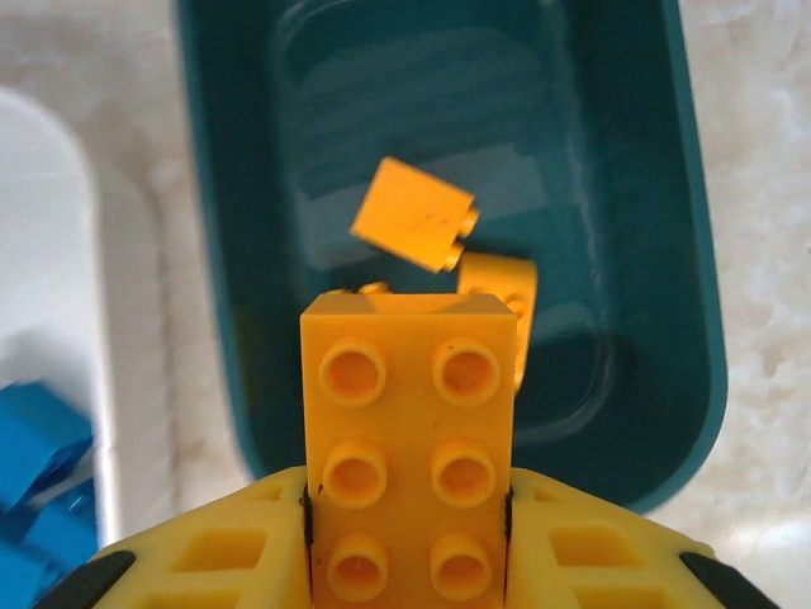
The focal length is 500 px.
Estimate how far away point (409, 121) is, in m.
0.23
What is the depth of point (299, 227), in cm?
22.7
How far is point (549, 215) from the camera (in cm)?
22.4
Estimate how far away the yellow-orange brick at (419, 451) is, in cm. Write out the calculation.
True size ≈ 3.0 cm
Edges: (307, 451), (510, 451)
Size in the image = 510 - 307 = 203 px
Distance = focal length · true size / size in the image = 500 · 3.0 / 203 = 7.4 cm
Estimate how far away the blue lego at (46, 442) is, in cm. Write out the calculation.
True size ≈ 4.4 cm
Edges: (46, 387), (46, 487)
Size in the image = 487 - 387 = 100 px
Distance = focal length · true size / size in the image = 500 · 4.4 / 100 = 22.0 cm
